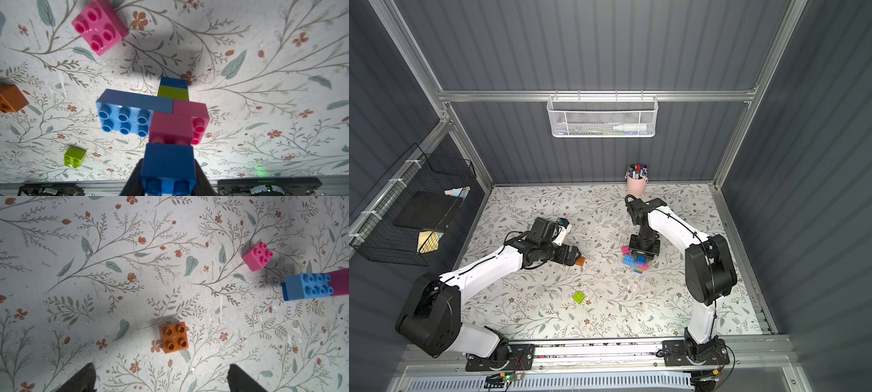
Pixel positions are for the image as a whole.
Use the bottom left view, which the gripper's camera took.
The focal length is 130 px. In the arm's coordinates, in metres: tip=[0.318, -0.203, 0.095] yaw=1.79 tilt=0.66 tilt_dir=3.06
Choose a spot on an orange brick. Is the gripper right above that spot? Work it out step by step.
Orange brick: at (174, 337)
Going straight down, the gripper lands at: (152, 348)
Error right in the image: about 0.024 m
Error up in the image: about 0.014 m
Image right, in the arm's axes = (cos(yaw), sin(yaw)) = (cos(1.79), sin(1.79)) = (-0.217, 0.976)
Image up, in the arm's axes = (-sin(yaw), cos(yaw)) = (-0.976, -0.217)
Move = error right * image right + error up * image up = 0.024 * (-0.217, 0.976) + 0.014 * (-0.976, -0.217) = (-0.019, 0.020) m
Target = tip + move = (0.318, -0.203) + (-0.019, 0.020) = (0.299, -0.183) m
Length of the move = sqrt((-0.019)^2 + 0.020^2) = 0.028 m
Lined up (within 0.02 m)? 0.028 >= 0.02, so no
